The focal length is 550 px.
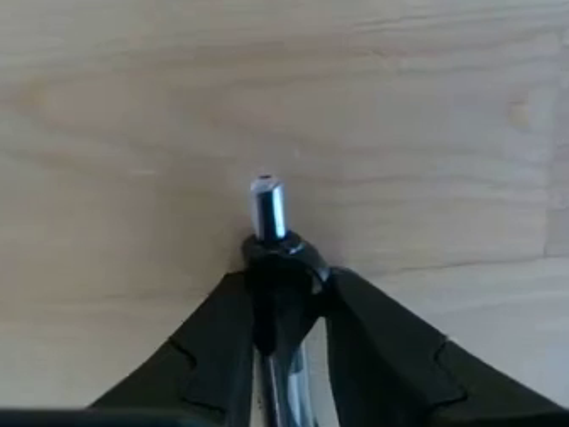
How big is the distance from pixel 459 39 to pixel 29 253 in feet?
0.274

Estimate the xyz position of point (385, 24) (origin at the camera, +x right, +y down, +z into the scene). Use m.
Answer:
(0.016, -0.031, 0.092)

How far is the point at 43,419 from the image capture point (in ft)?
0.111

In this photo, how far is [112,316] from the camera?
0.102 m

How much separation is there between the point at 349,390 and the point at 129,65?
60 mm

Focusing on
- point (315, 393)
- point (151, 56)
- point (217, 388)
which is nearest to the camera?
point (217, 388)

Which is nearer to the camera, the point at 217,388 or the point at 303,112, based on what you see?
the point at 217,388

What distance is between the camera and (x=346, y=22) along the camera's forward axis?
0.091m

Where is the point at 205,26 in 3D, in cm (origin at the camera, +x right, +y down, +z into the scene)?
(-1.3, -3.0, 8.8)

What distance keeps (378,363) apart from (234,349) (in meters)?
0.018

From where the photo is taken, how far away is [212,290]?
0.304ft

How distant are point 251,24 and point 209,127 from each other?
1.8cm

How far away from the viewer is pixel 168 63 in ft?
0.291

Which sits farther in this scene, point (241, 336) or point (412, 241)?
point (412, 241)

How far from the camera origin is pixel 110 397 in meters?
0.059

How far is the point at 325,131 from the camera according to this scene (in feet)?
0.316

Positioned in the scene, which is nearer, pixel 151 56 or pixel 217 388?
pixel 217 388

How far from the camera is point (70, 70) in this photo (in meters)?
0.087

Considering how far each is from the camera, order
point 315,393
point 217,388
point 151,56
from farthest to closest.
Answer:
1. point 315,393
2. point 151,56
3. point 217,388

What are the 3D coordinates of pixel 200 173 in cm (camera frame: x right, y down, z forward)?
(-1.5, -0.7, 9.5)

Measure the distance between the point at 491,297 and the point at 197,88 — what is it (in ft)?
0.225

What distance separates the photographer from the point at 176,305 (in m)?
0.103

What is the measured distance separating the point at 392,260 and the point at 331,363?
2.9 centimetres
